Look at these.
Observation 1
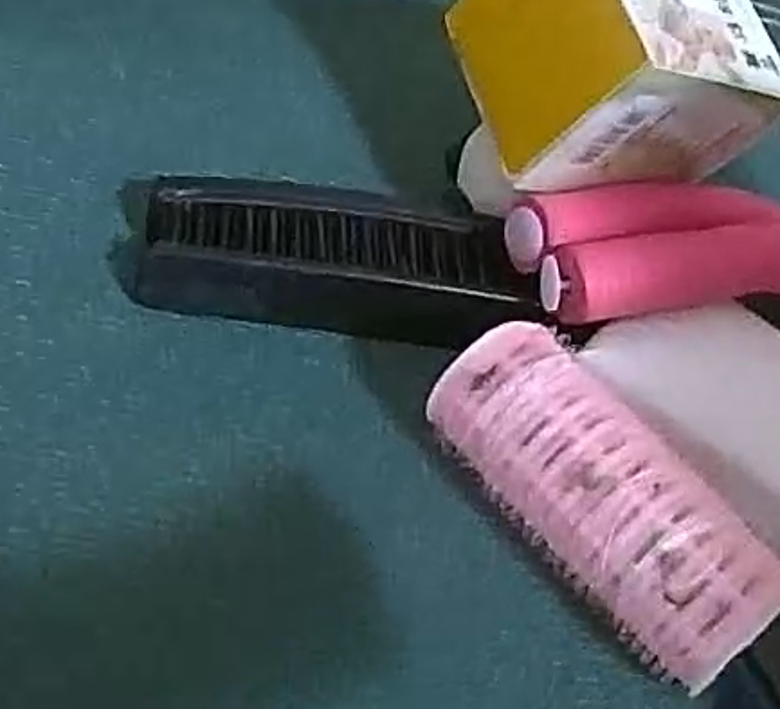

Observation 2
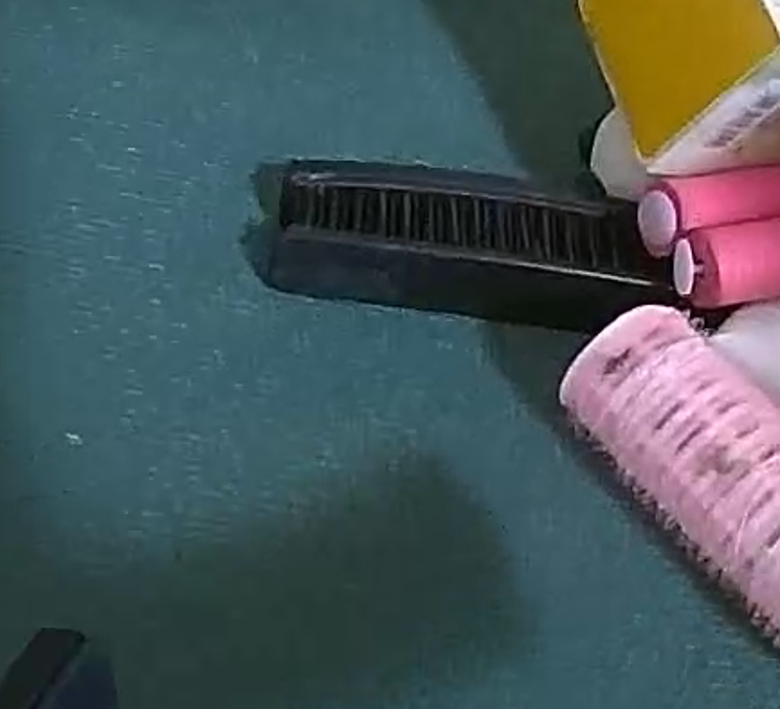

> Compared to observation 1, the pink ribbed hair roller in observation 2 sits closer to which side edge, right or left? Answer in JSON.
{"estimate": "right"}
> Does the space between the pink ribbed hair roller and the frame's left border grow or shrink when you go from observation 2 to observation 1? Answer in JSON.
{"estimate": "shrink"}
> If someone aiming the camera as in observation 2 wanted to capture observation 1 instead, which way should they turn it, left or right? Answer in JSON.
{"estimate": "right"}
